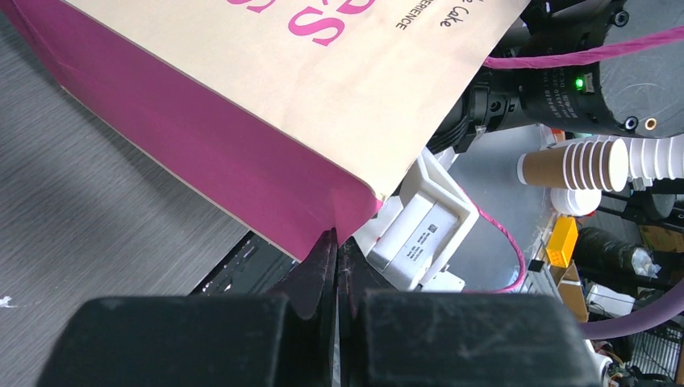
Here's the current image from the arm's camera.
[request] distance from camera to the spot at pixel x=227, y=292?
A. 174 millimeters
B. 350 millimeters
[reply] B
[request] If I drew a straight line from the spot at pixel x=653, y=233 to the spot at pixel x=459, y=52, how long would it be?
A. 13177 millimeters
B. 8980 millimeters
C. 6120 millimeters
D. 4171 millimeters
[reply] D
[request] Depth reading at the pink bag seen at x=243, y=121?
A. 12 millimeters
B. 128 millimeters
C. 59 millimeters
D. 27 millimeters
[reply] B
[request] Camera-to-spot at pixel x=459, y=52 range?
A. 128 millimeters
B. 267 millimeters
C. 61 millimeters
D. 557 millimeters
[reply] A
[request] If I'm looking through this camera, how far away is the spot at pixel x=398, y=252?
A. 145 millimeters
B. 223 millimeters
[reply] A
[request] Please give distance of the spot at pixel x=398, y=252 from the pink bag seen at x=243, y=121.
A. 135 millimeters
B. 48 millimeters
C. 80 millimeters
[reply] C
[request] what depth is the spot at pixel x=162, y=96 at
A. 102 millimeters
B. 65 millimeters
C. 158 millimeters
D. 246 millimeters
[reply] C
